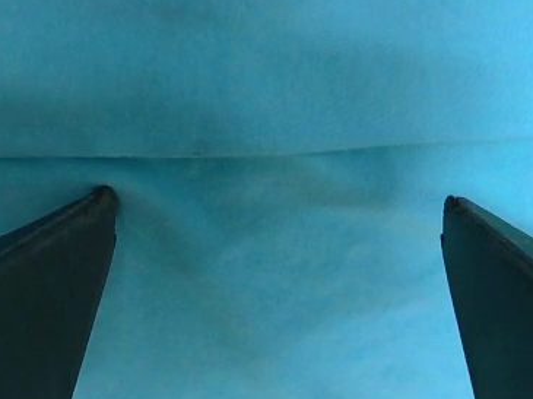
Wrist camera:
how far ahead along the gripper direction is the fabric at [295, 25]
Tell me briefly.
Around 4.3 centimeters to go.
how far sideways is the fabric at [295, 25] from the tool tip
Tell me briefly.
It comes to 0.5 centimeters to the right.
